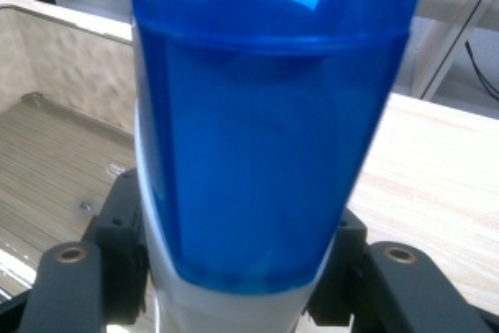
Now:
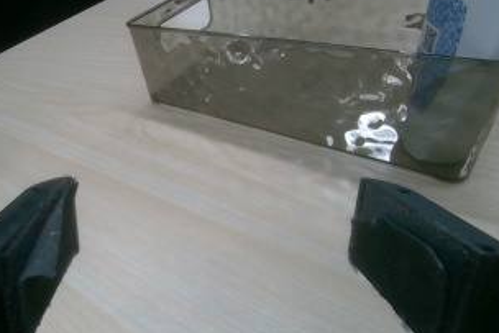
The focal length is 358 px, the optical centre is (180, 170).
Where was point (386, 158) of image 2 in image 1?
out of view
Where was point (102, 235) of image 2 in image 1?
out of view
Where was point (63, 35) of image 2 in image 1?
out of view
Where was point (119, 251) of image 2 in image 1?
out of view
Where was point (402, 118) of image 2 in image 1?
out of view
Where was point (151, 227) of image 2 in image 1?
out of view
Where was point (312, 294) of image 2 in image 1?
out of view
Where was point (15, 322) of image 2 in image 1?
on the gripper
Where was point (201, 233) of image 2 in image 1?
out of view
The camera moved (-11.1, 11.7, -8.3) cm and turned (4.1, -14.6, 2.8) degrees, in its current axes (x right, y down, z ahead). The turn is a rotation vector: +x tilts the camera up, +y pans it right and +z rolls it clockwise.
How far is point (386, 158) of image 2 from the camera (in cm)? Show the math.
In image 1: out of view, so can't triangulate
Depth ~ 22.4 cm
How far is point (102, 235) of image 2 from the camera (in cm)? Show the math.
In image 1: out of view, so can't triangulate
Depth ~ 23.4 cm
